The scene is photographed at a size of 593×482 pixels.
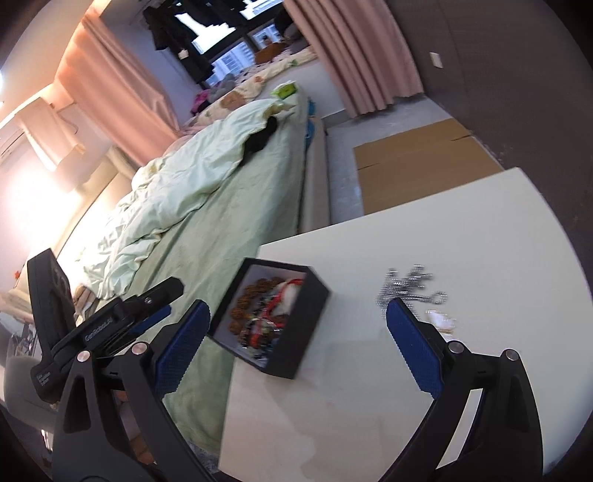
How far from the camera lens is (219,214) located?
576mm

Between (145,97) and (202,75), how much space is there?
2.049ft

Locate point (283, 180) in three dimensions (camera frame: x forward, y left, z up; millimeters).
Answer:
(589, 37, 151)

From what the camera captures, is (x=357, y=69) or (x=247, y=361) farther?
(x=357, y=69)

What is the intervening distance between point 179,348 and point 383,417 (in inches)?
7.51

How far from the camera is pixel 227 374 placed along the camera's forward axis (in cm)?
26.8

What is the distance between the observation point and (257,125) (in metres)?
0.721

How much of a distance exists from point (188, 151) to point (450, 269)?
1.294 metres

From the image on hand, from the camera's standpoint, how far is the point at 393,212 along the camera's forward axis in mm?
294

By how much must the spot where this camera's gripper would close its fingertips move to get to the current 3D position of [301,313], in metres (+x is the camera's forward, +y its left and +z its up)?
(0.093, -0.003, -0.041)

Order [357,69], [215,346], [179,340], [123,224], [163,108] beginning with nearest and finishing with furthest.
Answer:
[179,340] < [215,346] < [123,224] < [357,69] < [163,108]

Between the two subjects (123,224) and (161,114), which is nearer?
(123,224)

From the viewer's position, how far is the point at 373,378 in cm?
18.1

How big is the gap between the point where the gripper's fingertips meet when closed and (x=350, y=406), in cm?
14.4

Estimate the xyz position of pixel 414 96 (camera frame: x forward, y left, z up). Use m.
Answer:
(1.352, -0.909, 1.092)

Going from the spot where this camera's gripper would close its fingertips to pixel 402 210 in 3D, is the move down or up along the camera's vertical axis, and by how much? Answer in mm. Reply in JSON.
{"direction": "up", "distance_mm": 74}

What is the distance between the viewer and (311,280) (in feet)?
0.769

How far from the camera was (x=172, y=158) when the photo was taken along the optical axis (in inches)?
44.06

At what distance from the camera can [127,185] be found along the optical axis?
6.156 feet

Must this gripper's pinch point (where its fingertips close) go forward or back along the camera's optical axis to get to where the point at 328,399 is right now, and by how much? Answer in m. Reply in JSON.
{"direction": "forward", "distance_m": 0.059}

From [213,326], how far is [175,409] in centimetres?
19.8

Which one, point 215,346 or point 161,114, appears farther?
point 161,114

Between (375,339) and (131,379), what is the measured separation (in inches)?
8.54

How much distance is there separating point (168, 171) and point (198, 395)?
1.173 meters

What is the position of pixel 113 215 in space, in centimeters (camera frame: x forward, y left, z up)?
(108.5, 115.4, 13.8)

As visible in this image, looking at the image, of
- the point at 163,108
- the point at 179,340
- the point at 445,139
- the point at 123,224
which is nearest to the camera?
the point at 179,340

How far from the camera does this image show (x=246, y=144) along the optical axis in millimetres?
720
